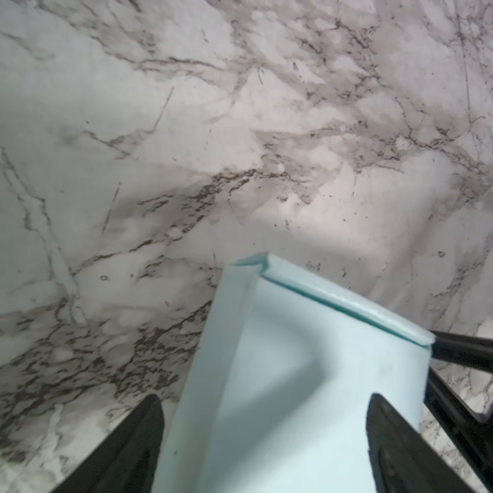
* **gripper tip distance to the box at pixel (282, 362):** 17 mm
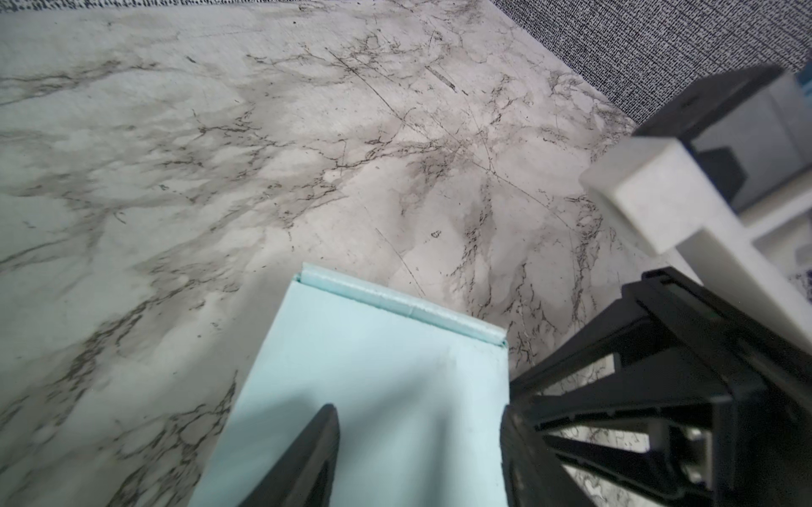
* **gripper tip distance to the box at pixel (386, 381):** 21 mm
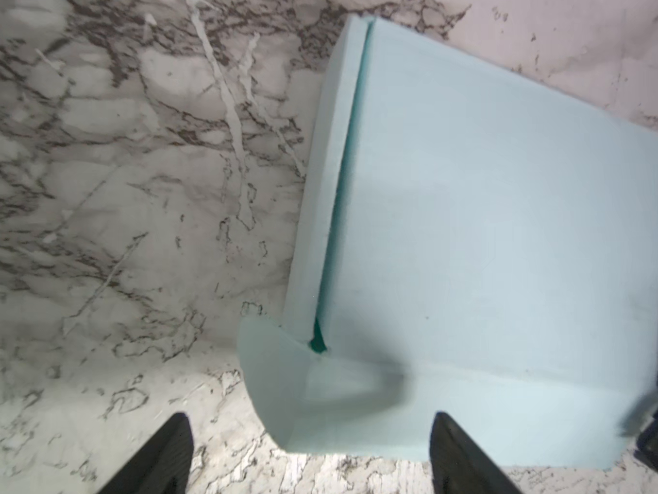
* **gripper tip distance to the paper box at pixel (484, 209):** 92 mm
